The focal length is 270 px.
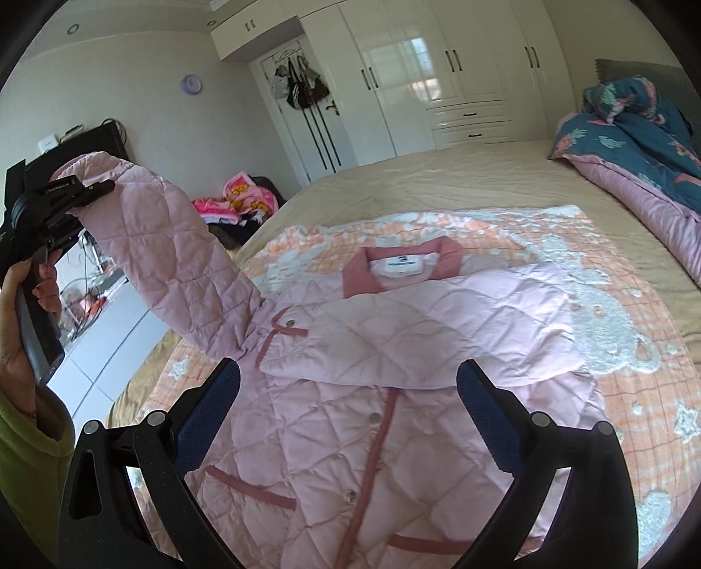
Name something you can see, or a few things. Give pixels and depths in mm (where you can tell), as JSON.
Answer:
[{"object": "tan bedsheet", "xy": [439, 175], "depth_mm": 1013}, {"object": "pale pink quilted jacket", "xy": [350, 394], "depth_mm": 327}, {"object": "peach patterned blanket", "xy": [613, 394]}, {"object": "dusty-rose collar", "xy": [403, 266], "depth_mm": 509}, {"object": "cream wardrobe", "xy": [439, 65], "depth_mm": 1667}]

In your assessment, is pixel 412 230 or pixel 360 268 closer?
pixel 360 268

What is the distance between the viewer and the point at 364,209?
917mm

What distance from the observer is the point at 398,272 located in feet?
1.657

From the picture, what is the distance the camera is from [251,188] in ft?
6.831

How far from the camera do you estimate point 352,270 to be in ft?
1.726

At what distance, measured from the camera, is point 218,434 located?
1.017 feet

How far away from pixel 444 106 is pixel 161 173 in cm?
244.4

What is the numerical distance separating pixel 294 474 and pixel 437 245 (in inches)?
18.30

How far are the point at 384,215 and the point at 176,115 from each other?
2.146 m

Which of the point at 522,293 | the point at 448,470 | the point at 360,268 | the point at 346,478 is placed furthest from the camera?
the point at 360,268

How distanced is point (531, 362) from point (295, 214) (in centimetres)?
107.7

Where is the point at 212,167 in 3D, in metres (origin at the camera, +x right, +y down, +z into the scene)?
(-1.227, -1.084, 2.026)

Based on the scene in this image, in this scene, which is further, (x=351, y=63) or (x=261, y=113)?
(x=261, y=113)

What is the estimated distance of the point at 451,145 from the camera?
214.5 cm

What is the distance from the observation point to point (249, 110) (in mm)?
2453

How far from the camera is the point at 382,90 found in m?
1.972

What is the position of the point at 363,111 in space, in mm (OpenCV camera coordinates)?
(137, -1669, 2151)
